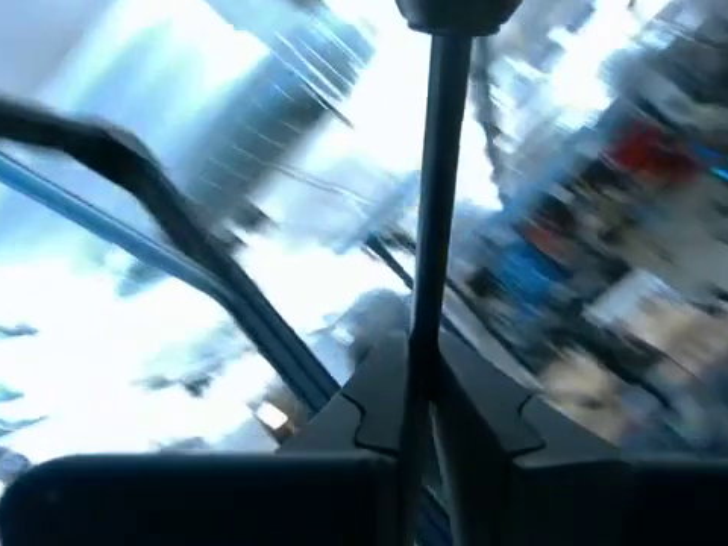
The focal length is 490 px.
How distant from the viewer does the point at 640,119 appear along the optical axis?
12.825 ft

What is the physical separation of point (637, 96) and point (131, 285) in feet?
13.296

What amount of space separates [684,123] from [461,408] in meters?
4.697

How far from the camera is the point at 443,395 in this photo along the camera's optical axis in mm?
87

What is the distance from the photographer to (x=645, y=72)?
3.934m

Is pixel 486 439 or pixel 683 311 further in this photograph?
pixel 683 311

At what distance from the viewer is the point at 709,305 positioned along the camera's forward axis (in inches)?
67.41

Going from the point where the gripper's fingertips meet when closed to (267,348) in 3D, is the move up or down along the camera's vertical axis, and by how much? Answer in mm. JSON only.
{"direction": "down", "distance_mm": 63}

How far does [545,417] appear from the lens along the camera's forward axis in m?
0.067

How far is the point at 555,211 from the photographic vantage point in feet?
12.925

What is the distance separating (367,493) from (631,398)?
1840mm

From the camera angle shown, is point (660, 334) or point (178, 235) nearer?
point (178, 235)

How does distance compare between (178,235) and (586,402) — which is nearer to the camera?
(178,235)

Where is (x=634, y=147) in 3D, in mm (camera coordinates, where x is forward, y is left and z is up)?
(3874, -2181, 1007)

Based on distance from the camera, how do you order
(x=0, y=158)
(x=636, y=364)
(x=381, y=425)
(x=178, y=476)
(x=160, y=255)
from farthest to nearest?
(x=636, y=364) → (x=160, y=255) → (x=0, y=158) → (x=381, y=425) → (x=178, y=476)

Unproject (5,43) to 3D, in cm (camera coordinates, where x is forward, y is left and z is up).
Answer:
(154.6, 111.8, 71.6)

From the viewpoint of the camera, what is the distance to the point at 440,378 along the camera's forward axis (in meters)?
0.088

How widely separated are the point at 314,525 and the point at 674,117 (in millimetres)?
4735

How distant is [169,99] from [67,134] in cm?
175.3

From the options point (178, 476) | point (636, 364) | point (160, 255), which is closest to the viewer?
point (178, 476)

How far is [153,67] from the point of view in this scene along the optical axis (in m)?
1.920

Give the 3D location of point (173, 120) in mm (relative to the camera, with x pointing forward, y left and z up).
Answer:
(2176, 836, 671)

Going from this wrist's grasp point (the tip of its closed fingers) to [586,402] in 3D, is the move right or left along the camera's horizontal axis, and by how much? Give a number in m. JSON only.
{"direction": "right", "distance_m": 0.813}

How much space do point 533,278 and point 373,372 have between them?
11.488 feet

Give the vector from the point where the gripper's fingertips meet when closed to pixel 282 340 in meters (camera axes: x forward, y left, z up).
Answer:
(0.426, 0.101, -0.055)

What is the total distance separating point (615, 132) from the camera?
3935 millimetres

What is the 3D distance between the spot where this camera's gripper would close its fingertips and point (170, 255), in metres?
0.472
